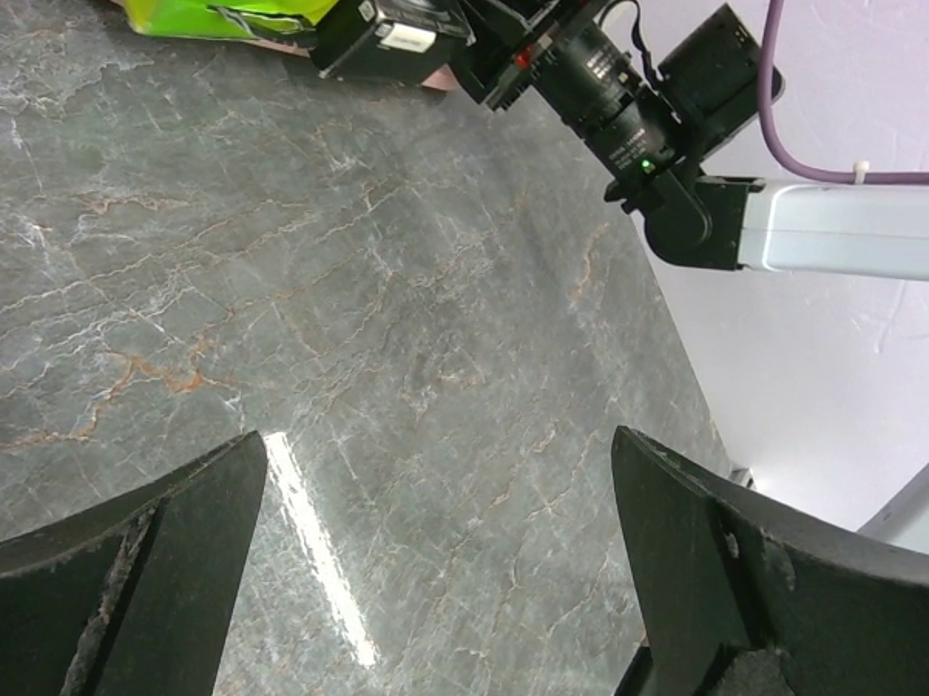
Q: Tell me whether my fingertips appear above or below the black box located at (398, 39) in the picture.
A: below
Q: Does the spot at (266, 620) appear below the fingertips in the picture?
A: yes
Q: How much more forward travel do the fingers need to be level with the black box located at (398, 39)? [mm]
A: around 271 millimeters
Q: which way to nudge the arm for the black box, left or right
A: left
